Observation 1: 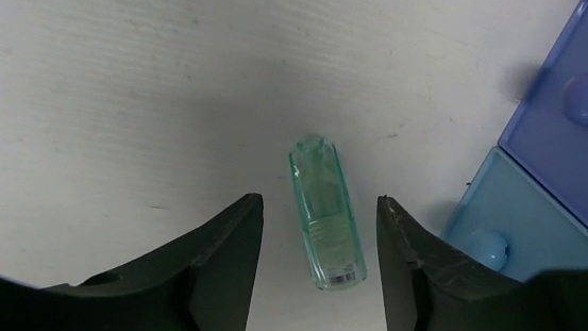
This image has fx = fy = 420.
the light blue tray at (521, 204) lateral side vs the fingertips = right
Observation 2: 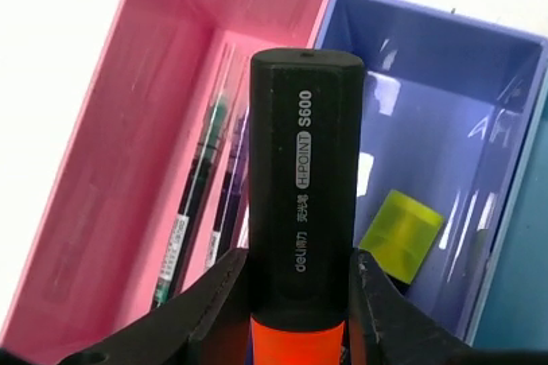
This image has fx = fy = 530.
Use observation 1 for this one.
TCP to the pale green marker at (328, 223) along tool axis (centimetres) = 1.5
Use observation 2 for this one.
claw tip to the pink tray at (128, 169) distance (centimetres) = 11.2
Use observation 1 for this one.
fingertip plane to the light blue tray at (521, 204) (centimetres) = 1.2
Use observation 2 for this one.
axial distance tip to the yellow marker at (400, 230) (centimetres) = 4.8
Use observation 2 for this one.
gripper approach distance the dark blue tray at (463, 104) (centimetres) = 10.2
